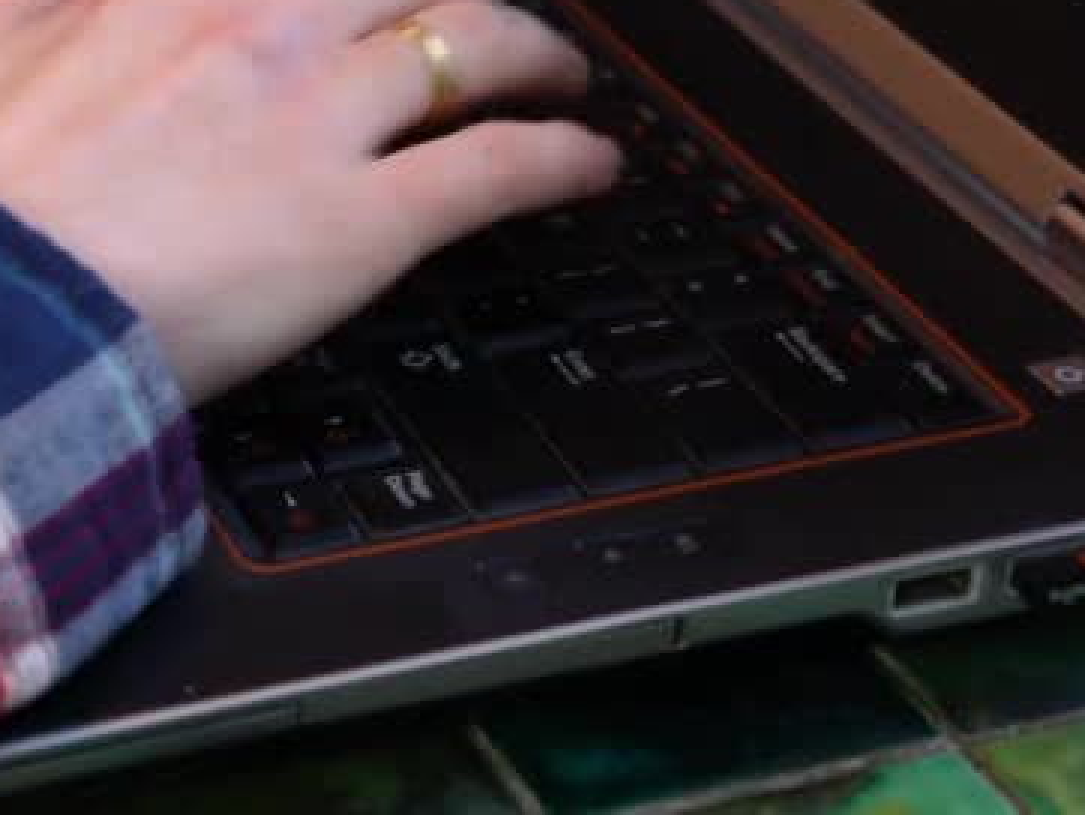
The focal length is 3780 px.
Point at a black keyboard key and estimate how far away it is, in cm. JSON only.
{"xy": [472, 429], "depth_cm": 63.6}
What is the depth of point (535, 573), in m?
0.606
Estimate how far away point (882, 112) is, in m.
0.732
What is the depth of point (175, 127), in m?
0.648
